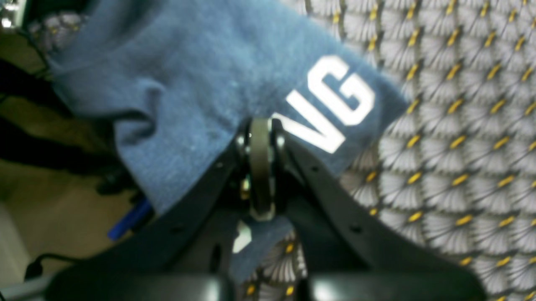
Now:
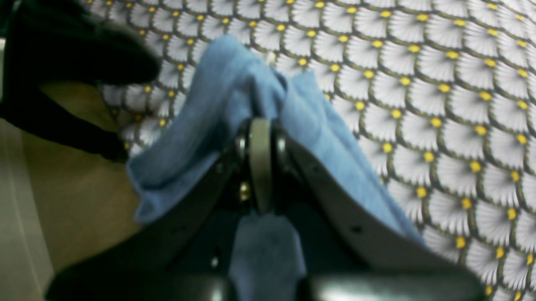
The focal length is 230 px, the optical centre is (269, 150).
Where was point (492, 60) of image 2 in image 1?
out of view
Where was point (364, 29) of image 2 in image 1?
out of view
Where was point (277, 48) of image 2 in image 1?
out of view
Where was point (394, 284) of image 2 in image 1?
on the gripper
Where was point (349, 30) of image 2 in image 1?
out of view
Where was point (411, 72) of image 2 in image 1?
out of view
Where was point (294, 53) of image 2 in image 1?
out of view
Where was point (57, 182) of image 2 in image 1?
[32, 213]
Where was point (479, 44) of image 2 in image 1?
out of view
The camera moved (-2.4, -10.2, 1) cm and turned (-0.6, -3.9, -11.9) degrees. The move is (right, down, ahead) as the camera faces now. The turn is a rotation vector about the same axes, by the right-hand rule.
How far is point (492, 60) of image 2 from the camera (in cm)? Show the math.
In image 1: out of view, so can't triangulate
Depth by eye ~ 16.6 cm
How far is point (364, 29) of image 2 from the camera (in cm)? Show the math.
In image 1: out of view, so can't triangulate
Depth by eye ~ 18.6 cm
